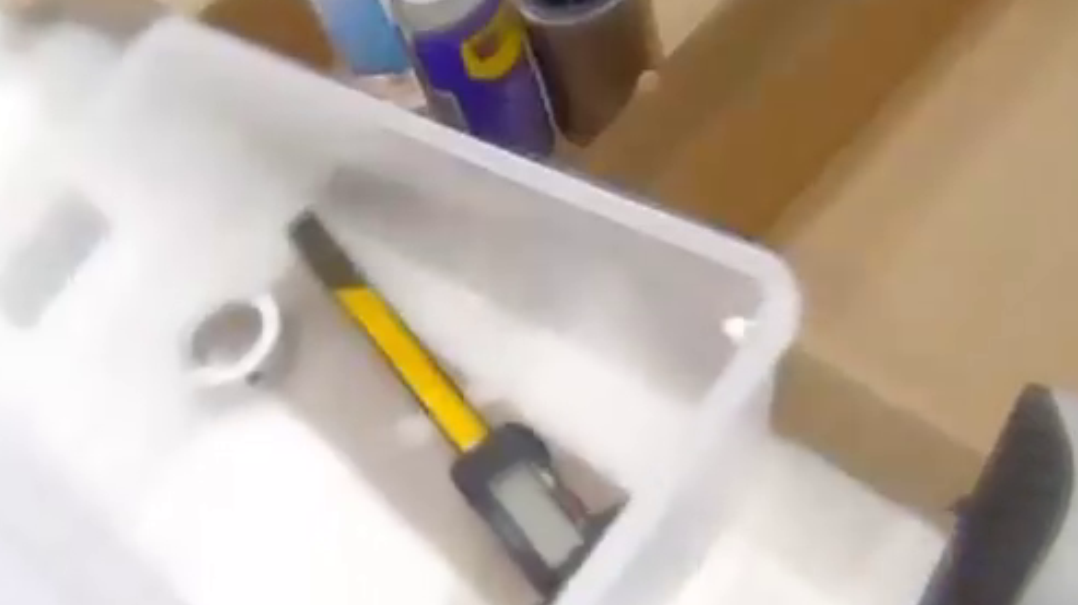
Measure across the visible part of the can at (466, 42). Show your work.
True size ≈ 4.2 cm
Edges: (417, 61), (521, 21)
Size in pixels = √((521 − 417)² + (61 − 21)²) = 111 px
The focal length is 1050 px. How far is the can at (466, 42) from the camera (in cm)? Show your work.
Distance = focal length × true size ÷ size in pixels = 1050 × 4.2 ÷ 111 = 39.7 cm
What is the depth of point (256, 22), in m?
0.501
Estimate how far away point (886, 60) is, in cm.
39.9
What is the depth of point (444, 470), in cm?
40.4
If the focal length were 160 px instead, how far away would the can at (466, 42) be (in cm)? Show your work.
Distance = focal length × true size ÷ size in pixels = 160 × 4.2 ÷ 111 = 6.1 cm
